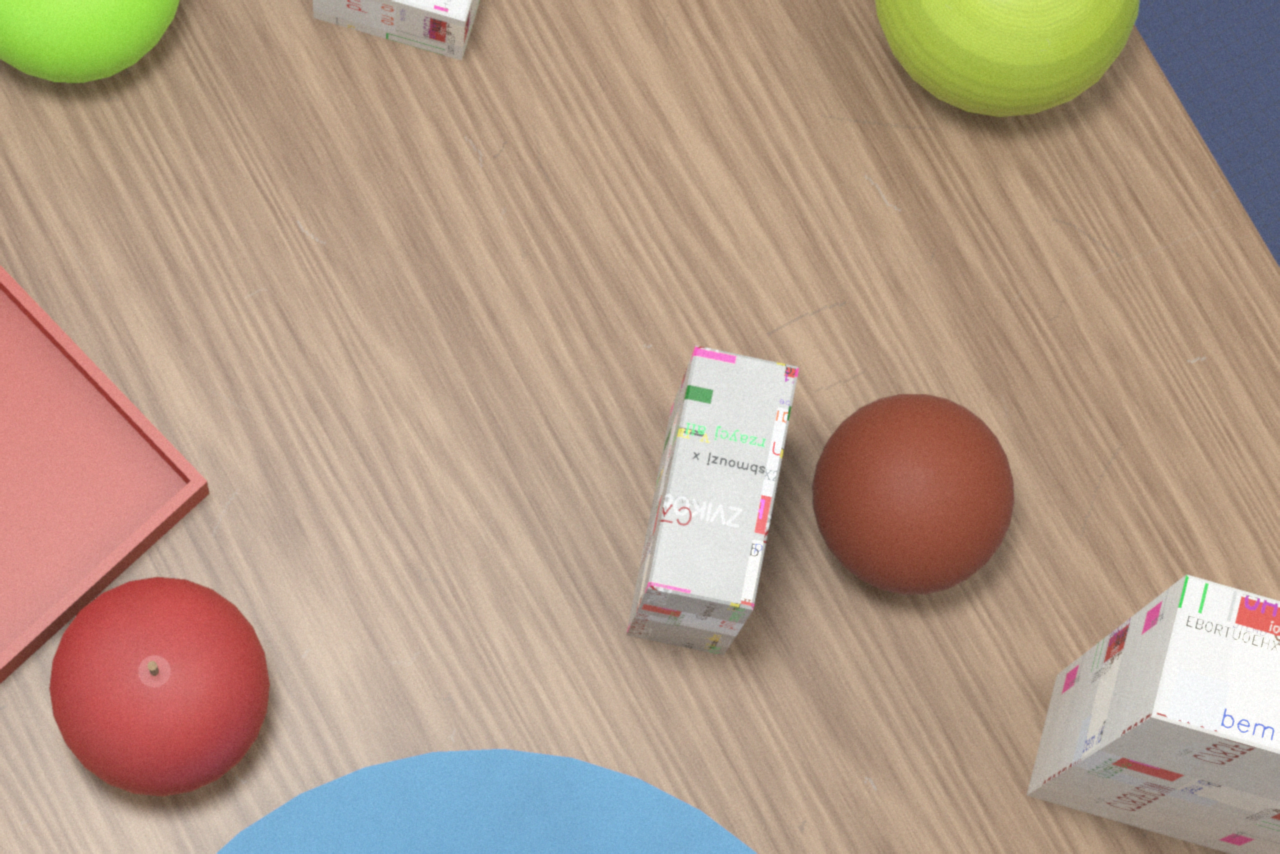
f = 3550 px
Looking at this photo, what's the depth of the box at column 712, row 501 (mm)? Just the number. 942
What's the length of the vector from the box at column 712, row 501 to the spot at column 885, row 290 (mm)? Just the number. 128
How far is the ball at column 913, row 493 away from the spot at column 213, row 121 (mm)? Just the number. 236
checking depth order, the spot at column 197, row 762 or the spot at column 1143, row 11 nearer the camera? spot at column 197, row 762
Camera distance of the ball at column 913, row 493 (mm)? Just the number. 972
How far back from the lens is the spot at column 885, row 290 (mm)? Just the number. 1042
